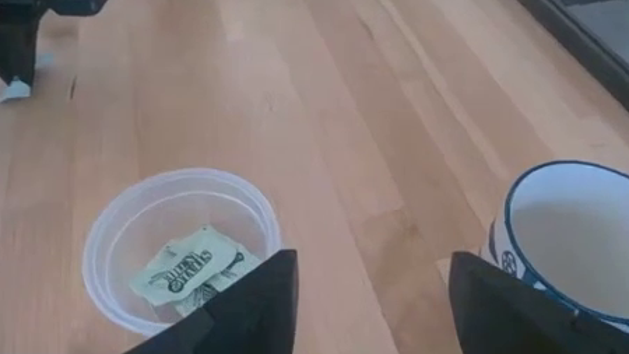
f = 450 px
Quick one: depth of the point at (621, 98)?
approximately 420 millimeters
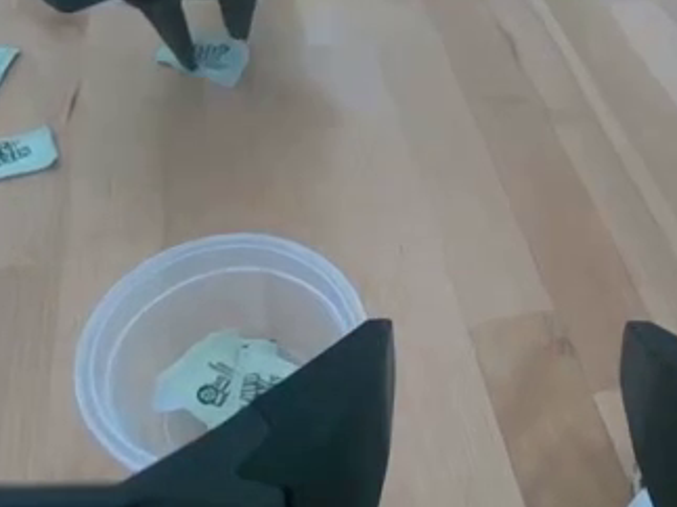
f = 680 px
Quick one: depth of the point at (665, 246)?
approximately 355 millimeters
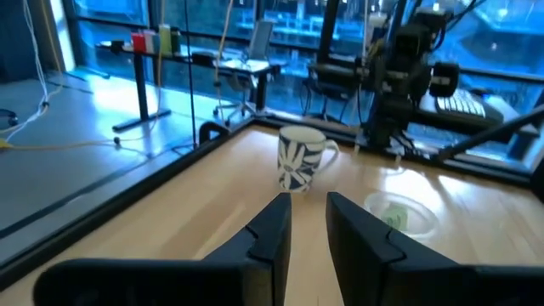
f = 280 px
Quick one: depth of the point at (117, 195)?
approximately 435 millimeters
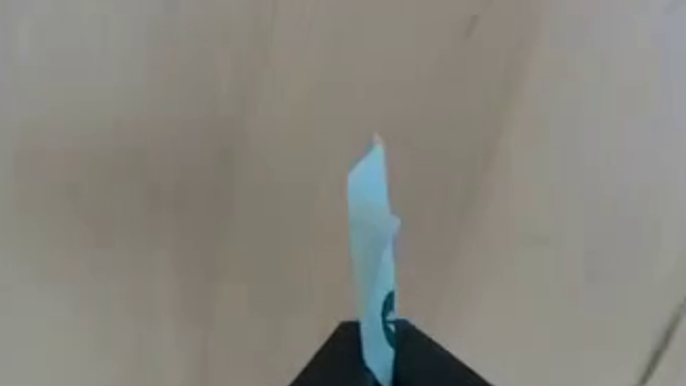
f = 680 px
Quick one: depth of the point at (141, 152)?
approximately 130 millimeters
